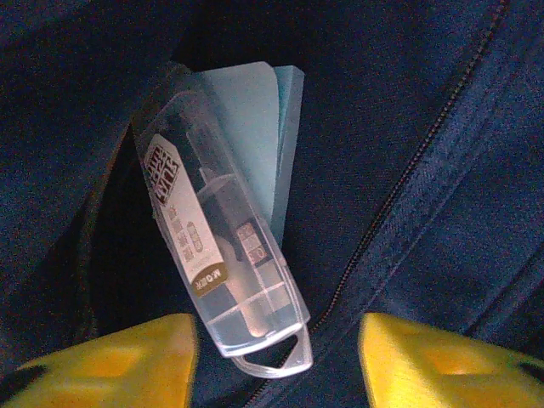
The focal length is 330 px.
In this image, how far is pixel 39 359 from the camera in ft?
0.216

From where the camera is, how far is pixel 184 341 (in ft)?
0.269

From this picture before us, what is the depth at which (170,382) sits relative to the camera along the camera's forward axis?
0.237 ft

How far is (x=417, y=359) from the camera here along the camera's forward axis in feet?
0.213

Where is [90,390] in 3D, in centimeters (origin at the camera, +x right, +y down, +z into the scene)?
(-3.2, 3.3, 5.8)

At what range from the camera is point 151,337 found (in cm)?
7.6

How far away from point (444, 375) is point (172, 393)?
5.6 cm

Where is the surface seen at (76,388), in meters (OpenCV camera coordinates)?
(-0.035, 0.032, 0.058)

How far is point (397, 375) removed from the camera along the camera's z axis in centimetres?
6.6

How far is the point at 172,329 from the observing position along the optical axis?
0.080m

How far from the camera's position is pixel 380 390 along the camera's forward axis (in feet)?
0.253

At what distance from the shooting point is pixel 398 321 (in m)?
0.081

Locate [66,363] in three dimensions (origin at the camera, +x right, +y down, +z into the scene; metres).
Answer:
(-0.041, 0.031, 0.065)
